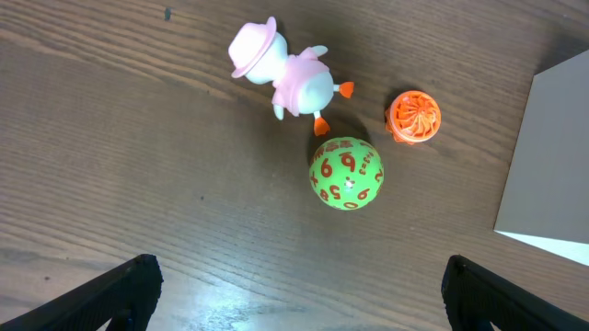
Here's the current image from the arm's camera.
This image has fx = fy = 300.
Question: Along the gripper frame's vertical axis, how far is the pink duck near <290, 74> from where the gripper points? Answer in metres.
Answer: 0.027m up

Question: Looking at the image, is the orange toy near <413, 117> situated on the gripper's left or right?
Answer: Right

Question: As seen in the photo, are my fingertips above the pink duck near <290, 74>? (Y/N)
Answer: N

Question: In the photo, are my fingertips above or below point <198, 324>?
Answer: Above

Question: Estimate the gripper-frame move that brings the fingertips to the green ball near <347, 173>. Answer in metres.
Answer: 0.041m right, then 0.040m down, then 0.145m forward

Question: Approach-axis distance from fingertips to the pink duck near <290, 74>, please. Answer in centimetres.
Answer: 21.7cm

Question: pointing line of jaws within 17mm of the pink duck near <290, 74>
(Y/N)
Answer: N

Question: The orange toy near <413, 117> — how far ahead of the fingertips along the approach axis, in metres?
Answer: 0.216m

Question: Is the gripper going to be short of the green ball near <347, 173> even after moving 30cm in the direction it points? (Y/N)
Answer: N

